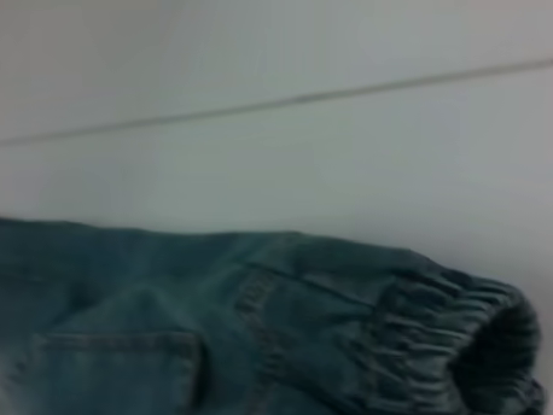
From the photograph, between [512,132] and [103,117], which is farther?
[103,117]

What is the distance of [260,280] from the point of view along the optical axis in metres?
0.344

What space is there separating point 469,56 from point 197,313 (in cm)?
21.0

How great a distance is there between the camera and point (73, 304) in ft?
1.496

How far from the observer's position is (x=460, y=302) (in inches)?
11.52

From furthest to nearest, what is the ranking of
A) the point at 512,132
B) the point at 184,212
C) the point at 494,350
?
the point at 184,212, the point at 512,132, the point at 494,350

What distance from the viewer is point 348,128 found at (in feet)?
1.437

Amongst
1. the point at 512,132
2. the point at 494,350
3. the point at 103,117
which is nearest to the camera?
the point at 494,350

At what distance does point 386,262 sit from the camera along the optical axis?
0.318m

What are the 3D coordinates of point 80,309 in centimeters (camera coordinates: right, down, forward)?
(-12.1, 6.3, 44.7)

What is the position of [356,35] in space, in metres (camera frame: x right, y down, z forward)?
(0.051, -0.110, 0.473)

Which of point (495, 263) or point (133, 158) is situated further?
point (133, 158)

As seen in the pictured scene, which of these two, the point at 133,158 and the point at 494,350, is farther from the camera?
the point at 133,158

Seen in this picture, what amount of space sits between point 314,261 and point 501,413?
0.332ft

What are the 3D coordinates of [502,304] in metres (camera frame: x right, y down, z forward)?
(0.086, 0.037, 0.284)

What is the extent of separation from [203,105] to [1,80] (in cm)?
26.2

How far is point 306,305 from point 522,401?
0.095m

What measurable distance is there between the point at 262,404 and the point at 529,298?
0.425ft

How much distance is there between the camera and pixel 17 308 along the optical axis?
1.562 ft

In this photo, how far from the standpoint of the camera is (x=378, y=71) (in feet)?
1.473

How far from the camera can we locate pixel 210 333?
35.2 cm

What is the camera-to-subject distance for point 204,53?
1.780ft

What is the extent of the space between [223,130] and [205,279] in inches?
5.63
